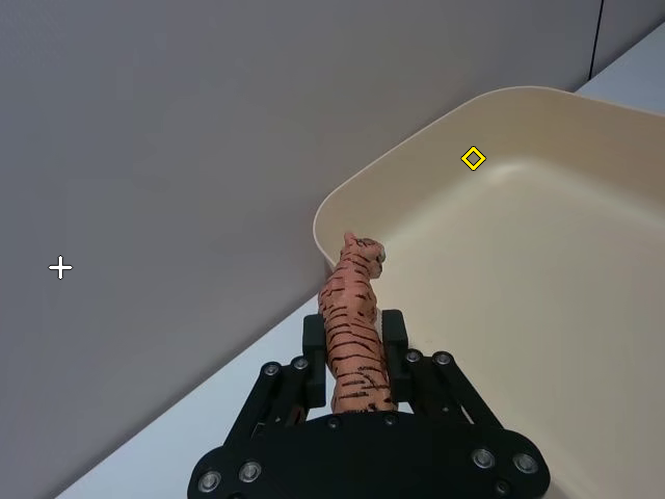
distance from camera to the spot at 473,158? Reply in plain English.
Estimated at 38.9 cm.

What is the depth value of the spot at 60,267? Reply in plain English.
I'd estimate 22.3 cm.

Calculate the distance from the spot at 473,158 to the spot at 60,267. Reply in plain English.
They're about 34.1 cm apart.

